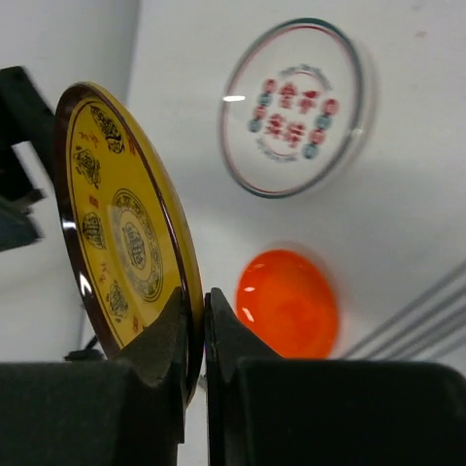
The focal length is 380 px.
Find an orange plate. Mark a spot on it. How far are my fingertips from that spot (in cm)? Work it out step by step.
Where the fingertips would meet: pixel (194, 295), depth ≈ 14.9 cm
Orange plate: pixel (284, 296), depth ≈ 46.2 cm
Forward = object depth − fingertip depth = 46.2 − 14.9 = 31.3 cm
Right of the fingertips ≈ 10.5 cm
Down from the fingertips ≈ 5.0 cm
Straight-line distance = √(forward² + right² + down²) = √(31.3² + 10.5² + 5.0²) = 33.4 cm
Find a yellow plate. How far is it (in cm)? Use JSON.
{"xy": [135, 248], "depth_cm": 18.2}
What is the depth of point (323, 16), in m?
0.42
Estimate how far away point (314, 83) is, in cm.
41.8
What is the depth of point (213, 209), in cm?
57.0
